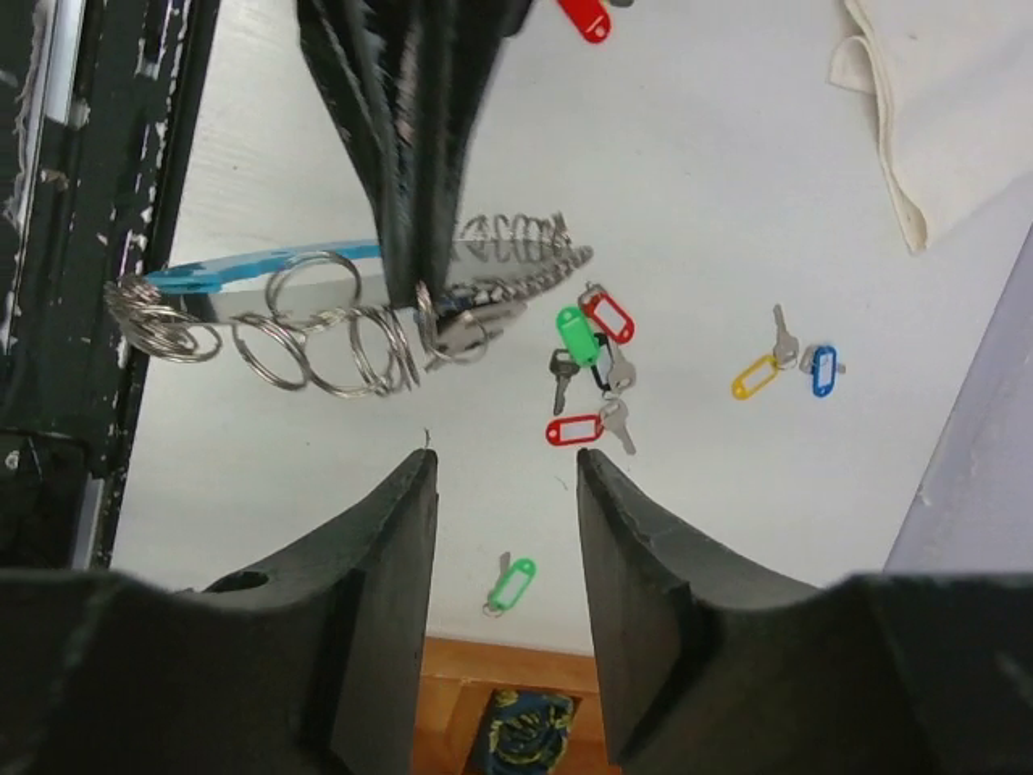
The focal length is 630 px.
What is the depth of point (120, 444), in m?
0.403
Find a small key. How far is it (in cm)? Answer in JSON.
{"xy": [615, 412], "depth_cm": 50.8}
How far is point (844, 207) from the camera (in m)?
0.524
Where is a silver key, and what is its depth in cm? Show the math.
Position in the image: (622, 375)
Edges: (621, 349), (621, 393)
Size in pixels = 393 - 349 = 44 px
True size: about 3.5 cm
Distance from the camera = focal length * true size / size in pixels = 630 * 3.5 / 44 = 50.1 cm
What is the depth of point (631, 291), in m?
0.485
